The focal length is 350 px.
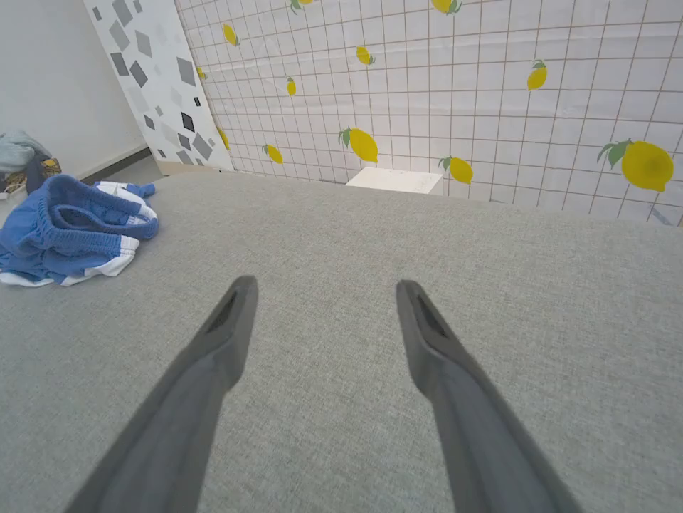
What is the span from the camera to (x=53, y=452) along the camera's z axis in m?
0.19

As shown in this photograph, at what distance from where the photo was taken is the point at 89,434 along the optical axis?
0.649ft

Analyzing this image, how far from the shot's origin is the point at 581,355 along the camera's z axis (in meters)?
0.20

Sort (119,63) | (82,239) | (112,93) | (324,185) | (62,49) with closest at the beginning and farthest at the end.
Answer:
(82,239), (324,185), (119,63), (62,49), (112,93)

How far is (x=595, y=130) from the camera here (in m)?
0.66

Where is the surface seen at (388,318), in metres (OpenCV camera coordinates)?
(0.031, 0.041, 0.234)

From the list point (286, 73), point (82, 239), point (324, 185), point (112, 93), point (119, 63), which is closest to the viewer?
point (82, 239)

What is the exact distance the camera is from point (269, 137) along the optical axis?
1098 mm

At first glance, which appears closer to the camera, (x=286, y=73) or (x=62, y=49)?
(x=286, y=73)

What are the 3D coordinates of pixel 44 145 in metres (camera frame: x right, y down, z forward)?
(-1.385, -0.519, 1.511)

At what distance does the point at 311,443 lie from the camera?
0.18 meters

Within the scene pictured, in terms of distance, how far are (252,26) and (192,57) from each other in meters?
0.29

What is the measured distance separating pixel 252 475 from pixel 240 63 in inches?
42.35

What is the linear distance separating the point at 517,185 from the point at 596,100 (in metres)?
0.21

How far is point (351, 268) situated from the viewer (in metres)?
0.28

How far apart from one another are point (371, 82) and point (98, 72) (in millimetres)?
1555

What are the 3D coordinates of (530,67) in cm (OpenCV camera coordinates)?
(34.2, -34.3, 65.5)

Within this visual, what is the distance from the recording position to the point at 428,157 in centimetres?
86.3

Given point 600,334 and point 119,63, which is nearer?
point 600,334

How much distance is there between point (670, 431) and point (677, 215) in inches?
27.73

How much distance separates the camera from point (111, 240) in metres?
0.32

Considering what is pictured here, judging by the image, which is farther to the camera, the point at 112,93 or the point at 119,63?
the point at 112,93

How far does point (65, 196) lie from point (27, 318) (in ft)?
0.39
